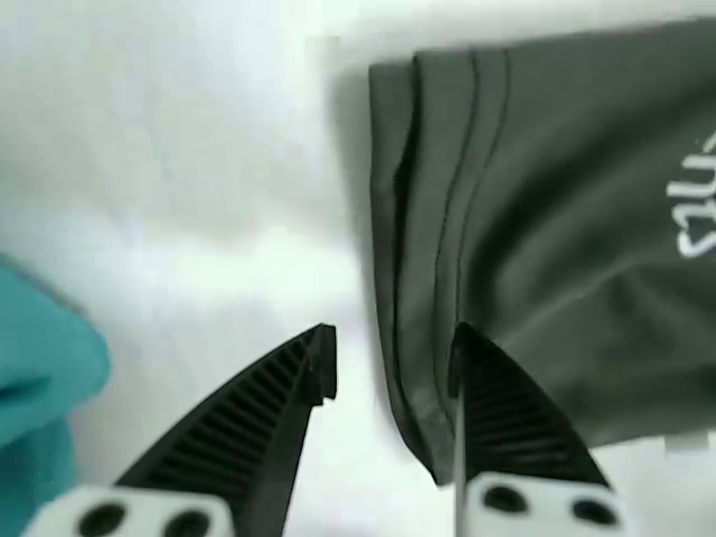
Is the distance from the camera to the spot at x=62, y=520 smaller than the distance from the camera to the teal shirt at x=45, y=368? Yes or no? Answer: Yes.
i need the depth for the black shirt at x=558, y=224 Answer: 13.9 cm or so.
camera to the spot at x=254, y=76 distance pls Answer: Around 11.3 cm.
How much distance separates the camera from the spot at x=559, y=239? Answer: The camera is 14.1 cm from the spot at x=559, y=239.
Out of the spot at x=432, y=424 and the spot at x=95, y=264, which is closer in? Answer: The spot at x=95, y=264 is closest.
